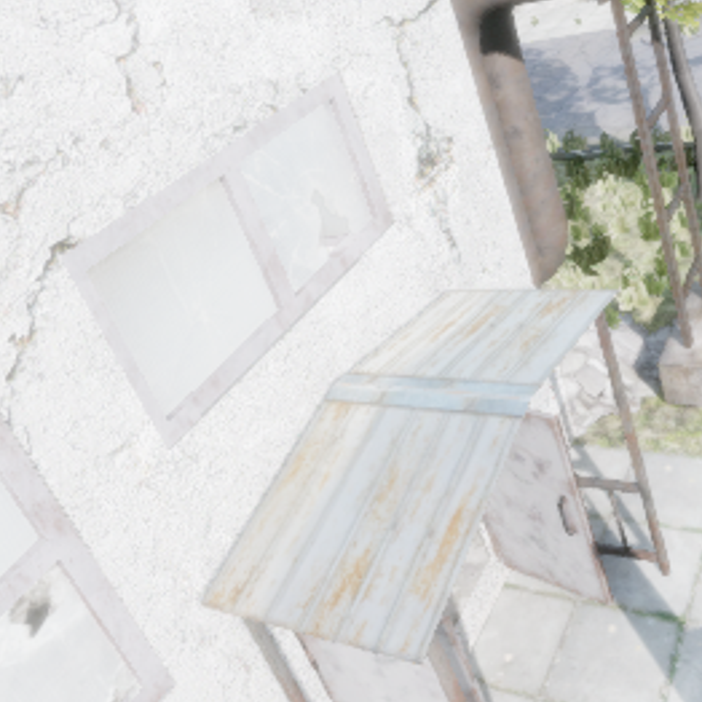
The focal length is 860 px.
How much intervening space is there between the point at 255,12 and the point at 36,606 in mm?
7968

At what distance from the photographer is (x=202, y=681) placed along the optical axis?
566cm

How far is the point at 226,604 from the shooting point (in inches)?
214

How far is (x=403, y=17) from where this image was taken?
22.6ft

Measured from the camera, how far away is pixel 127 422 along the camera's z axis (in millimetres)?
5080

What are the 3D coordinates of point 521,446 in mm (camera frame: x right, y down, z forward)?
(1470, 765, 7291)

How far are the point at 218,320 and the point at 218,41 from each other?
22.7ft

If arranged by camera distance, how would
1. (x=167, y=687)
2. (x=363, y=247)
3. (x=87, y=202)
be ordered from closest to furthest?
(x=87, y=202) < (x=167, y=687) < (x=363, y=247)

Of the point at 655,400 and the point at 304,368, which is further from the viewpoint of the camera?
the point at 655,400

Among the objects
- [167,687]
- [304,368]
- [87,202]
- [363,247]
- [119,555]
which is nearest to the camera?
[87,202]

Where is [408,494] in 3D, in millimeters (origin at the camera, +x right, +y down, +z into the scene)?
(382, 827, 5348)

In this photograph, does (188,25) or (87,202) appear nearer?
(87,202)

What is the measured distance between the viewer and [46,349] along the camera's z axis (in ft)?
15.3

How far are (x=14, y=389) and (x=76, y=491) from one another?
67 cm

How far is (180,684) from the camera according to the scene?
5532mm

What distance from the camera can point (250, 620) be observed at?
577 centimetres

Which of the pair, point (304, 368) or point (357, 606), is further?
point (304, 368)

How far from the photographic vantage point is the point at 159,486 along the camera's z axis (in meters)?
5.29

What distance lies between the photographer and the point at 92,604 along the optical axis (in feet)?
16.6

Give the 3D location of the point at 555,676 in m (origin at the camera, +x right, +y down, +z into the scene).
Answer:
(1.81, 2.74, 7.66)

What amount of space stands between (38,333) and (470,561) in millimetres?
5585

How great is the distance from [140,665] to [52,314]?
2.08m

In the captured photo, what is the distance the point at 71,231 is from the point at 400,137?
123 inches
